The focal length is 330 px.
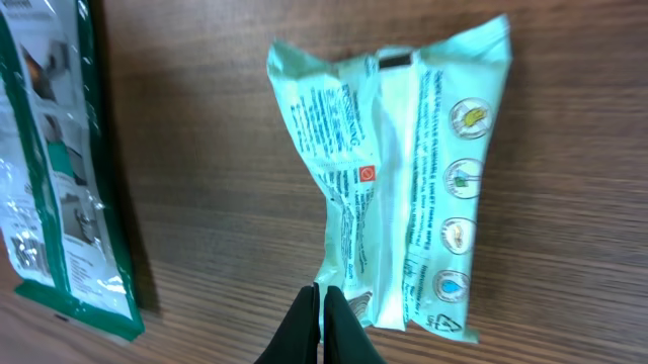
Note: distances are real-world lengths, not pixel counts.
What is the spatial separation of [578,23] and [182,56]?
16.5 centimetres

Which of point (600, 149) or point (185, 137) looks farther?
point (185, 137)

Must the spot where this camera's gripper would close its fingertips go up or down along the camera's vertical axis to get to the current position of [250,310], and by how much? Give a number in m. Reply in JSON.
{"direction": "down", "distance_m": 0.047}

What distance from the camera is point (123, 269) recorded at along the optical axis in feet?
0.730

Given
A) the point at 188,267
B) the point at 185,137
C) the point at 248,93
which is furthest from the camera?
the point at 188,267

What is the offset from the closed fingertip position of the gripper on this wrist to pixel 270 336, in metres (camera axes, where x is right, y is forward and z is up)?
(-0.031, 0.112, -0.063)

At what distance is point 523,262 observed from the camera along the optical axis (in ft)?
0.442

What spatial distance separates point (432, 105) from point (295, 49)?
57mm

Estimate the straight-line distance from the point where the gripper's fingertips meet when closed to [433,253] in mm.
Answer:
52

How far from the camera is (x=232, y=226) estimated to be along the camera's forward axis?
189 millimetres

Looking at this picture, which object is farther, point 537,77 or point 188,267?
point 188,267

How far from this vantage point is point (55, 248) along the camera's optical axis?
0.794 feet

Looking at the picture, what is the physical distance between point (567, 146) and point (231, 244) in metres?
0.168

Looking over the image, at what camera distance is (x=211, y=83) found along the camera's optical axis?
6.44 inches

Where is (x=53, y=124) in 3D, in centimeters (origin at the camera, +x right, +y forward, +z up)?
(-16.4, 19.9, 3.5)

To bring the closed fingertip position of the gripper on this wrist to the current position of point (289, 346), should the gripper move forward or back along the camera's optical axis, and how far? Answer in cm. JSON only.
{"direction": "back", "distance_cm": 3.4}

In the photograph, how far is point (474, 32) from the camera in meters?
0.109

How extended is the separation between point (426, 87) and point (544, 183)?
6.0 cm

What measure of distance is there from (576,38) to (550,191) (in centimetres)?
5.3

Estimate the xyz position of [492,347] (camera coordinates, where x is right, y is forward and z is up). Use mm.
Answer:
(81, 152, -78)

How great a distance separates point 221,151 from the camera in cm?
17.4

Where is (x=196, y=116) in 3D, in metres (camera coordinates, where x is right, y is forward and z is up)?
(-0.065, 0.173, 0.034)

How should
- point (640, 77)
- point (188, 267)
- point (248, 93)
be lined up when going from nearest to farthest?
point (640, 77) < point (248, 93) < point (188, 267)

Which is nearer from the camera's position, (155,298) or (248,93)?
(248,93)

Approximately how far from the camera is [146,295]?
244 mm

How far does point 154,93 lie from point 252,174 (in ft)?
0.235

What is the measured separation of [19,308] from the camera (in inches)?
13.34
